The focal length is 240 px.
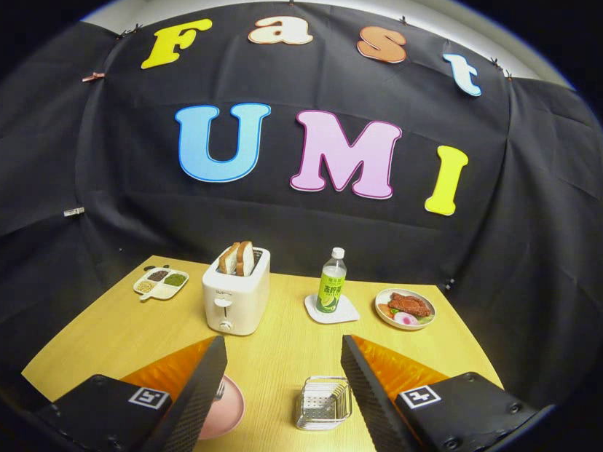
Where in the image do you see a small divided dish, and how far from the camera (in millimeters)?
[160,282], 685 millimeters

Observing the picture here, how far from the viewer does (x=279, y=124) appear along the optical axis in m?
0.762

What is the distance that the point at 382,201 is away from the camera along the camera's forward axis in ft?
2.741

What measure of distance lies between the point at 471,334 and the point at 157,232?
49.10 inches

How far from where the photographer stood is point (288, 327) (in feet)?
1.865

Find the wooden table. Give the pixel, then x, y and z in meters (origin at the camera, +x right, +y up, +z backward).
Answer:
[275,353], at (-0.056, -0.330, -0.468)

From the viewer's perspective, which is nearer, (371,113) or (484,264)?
(371,113)

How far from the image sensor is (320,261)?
910mm

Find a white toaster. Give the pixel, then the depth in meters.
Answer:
(237, 295), 0.473 meters

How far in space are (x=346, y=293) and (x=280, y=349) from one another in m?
0.342

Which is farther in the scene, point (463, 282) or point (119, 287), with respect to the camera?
point (463, 282)

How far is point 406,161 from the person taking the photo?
79.0 cm

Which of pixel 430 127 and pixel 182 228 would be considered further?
pixel 182 228

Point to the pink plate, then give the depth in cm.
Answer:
(226,410), 28.5 cm

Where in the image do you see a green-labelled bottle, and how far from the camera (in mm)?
(332, 281), 580 mm

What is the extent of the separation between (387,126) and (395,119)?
0.055 m

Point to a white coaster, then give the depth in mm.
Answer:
[346, 315], 618 mm

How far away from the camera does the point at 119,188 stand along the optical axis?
2.726ft

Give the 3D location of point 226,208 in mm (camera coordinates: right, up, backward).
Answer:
(-276, 78, -856)

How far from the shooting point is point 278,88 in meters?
0.720

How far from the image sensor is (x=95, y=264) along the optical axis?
2.750 ft

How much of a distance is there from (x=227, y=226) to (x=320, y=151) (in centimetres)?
46.5

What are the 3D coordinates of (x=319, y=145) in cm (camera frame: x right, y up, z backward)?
(6.3, 32.1, -78.1)
